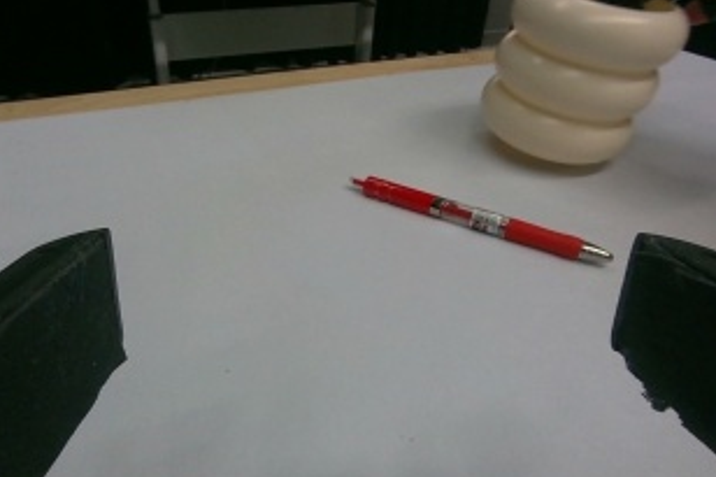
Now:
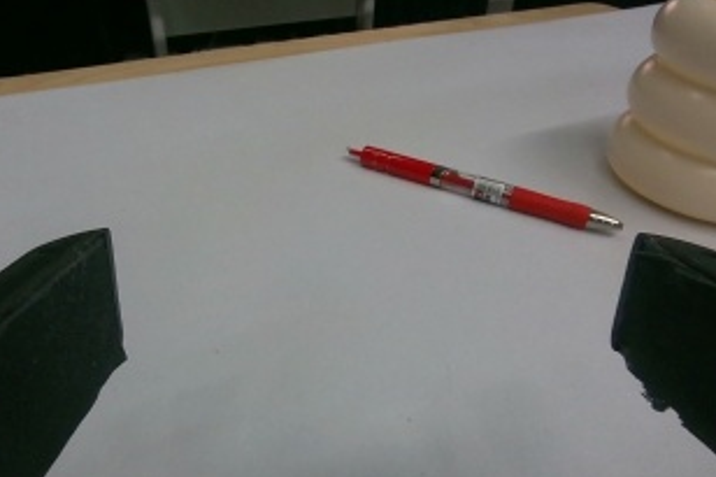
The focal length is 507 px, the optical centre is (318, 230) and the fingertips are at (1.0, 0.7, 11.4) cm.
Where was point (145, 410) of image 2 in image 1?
[142, 425]
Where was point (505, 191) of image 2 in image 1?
[502, 223]
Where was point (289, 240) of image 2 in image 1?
[293, 265]
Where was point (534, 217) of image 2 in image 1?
[529, 247]
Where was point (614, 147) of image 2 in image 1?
[608, 185]
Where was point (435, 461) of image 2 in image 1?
out of view
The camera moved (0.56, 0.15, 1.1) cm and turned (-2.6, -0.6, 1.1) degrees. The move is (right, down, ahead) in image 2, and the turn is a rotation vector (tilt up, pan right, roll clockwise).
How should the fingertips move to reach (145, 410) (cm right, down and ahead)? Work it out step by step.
Match in image 1: (142, 425)
Lens distortion: small
Corrected for the turn = (142, 425) rotated by (2.6, 0.6, -1.1) degrees = (154, 402)
Shift in x = 154 - 145 = 9 px, too small to triangulate
Estimated depth ~ 17.3 cm
Right of the camera = (x - centre x) * depth / focal length = (145 - 318) * 17.3 / 507 = -5.9 cm
Down from the camera = (y - centre y) * depth / focal length = (410 - 230) * 17.3 / 507 = 6.1 cm
From the fingertips = (right, down, depth) - fingertips = (-5.9, 6.1, 17.3) - (1.0, 0.7, 11.4) = (-6.9, 5.4, 5.9) cm
Between the fingers? no
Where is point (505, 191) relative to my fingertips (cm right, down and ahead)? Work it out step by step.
Match in image 1: (502, 223)
Lens distortion: small
Corrected for the turn = (502, 223) rotated by (2.6, 0.6, -1.1) degrees = (508, 196)
Shift in y = 196 - 191 = 5 px, too small to triangulate
Estimated depth ~ 26.5 cm
Right of the camera = (x - centre x) * depth / focal length = (505 - 318) * 26.5 / 507 = 9.8 cm
Down from the camera = (y - centre y) * depth / focal length = (191 - 230) * 26.5 / 507 = -2.0 cm
From the fingertips = (right, down, depth) - fingertips = (9.8, -2.0, 26.5) - (1.0, 0.7, 11.4) = (8.8, -2.7, 15.1) cm
Between the fingers? no
